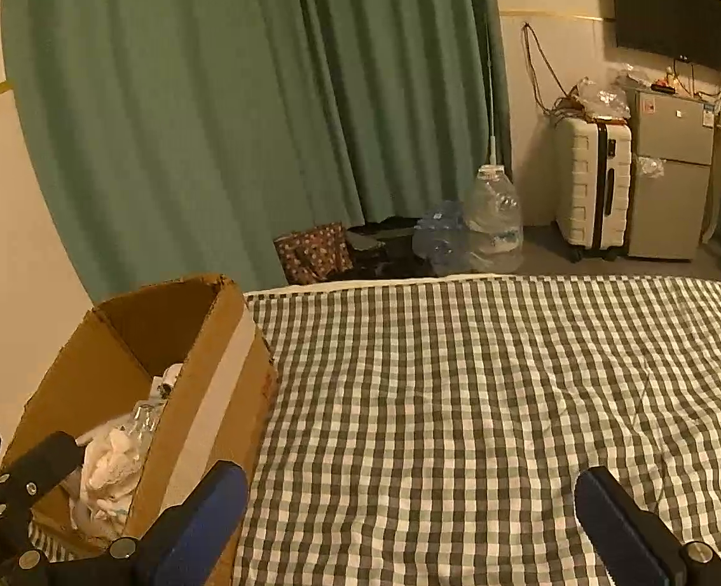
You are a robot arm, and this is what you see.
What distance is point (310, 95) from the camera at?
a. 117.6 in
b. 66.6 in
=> b.
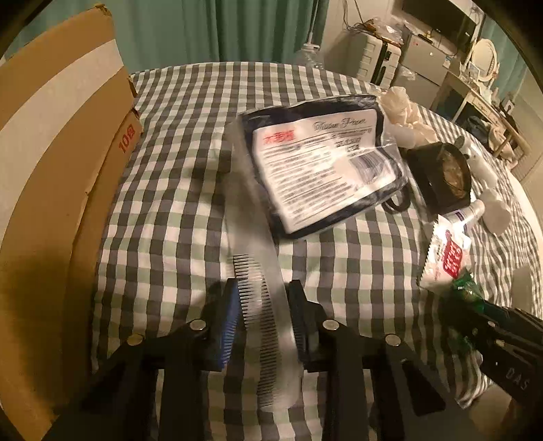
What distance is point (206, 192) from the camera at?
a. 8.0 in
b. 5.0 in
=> b.
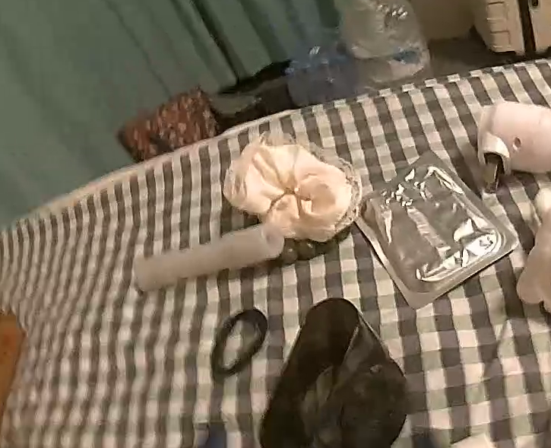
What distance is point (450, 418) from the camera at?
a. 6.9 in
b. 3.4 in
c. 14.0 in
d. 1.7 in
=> a.
